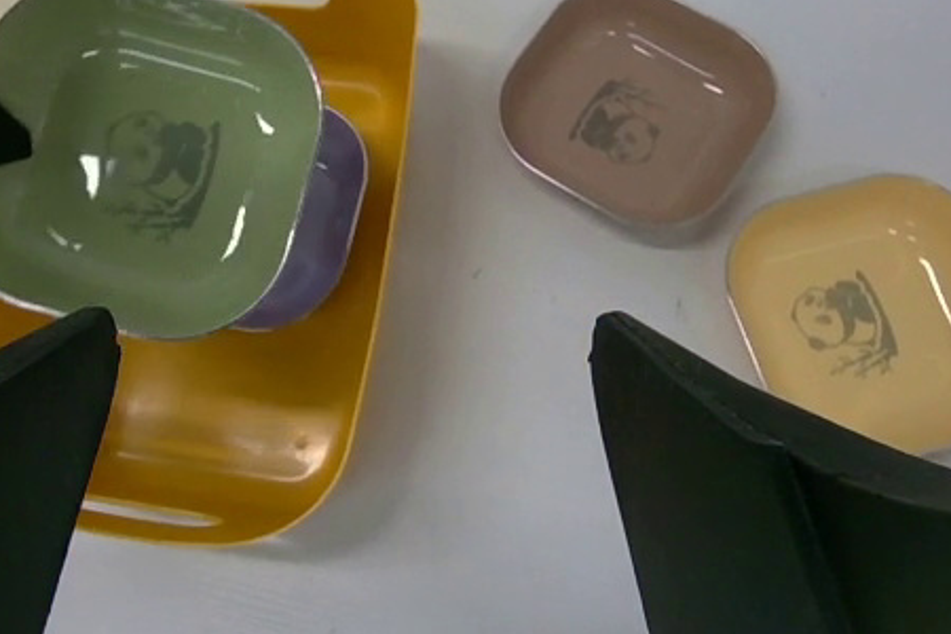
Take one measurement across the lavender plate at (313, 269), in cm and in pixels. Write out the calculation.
Actual size ~ 11.8 cm
Edges: (277, 326), (358, 133)
Size in the image = sqrt((358 - 277)**2 + (326 - 133)**2) = 209 px
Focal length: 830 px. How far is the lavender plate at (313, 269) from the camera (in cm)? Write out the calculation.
Distance = focal length * actual size / size in the image = 830 * 11.8 / 209 = 46.9 cm
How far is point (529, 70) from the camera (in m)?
0.51
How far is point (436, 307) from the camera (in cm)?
48.6
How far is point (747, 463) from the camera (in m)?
0.09
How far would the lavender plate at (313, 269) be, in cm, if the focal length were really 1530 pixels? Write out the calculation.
Distance = focal length * actual size / size in the image = 1530 * 11.8 / 209 = 86.4 cm
